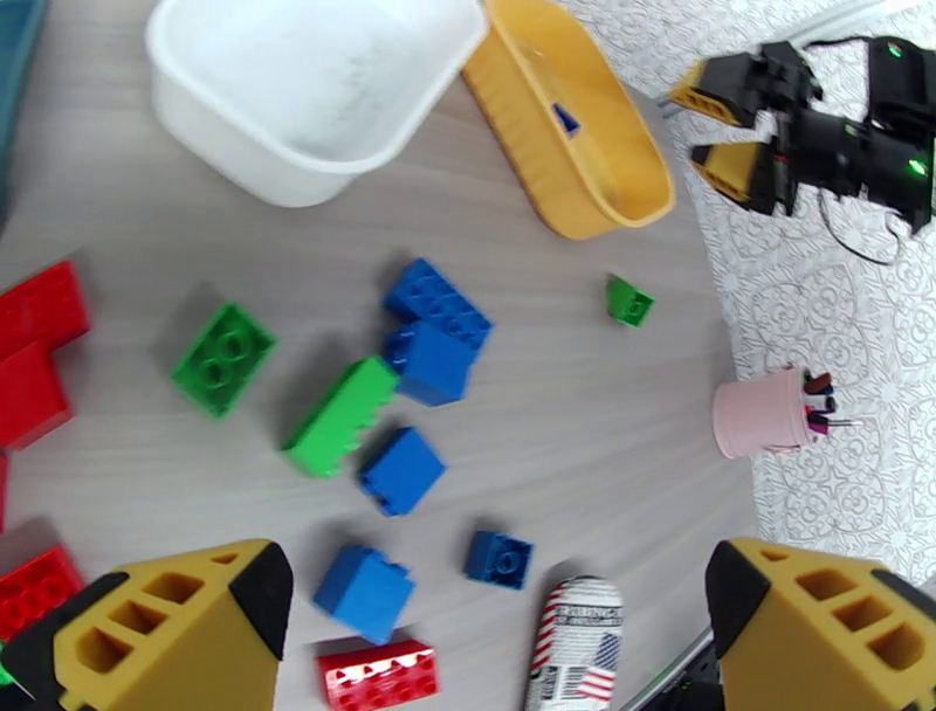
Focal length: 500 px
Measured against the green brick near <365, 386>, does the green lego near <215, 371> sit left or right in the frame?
Left.

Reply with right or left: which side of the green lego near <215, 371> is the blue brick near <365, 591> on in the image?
Right.

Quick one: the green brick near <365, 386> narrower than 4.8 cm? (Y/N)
Y.

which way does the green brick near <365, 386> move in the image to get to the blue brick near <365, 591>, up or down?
Down.

